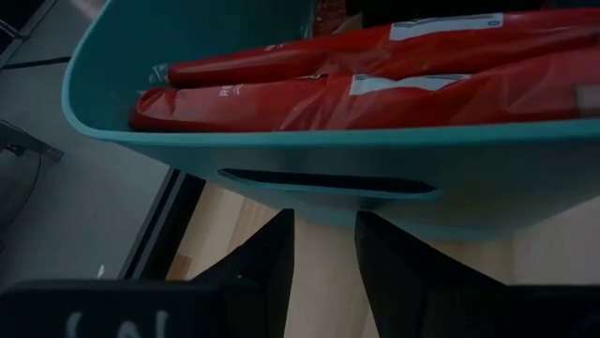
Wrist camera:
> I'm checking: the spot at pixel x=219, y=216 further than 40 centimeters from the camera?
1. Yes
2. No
2. No
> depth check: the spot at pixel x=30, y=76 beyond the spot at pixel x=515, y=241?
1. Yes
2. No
1. Yes
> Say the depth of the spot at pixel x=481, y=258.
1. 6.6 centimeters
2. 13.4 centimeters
2. 13.4 centimeters
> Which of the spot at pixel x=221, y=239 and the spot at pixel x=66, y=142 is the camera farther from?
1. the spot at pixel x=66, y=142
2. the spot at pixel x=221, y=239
1. the spot at pixel x=66, y=142
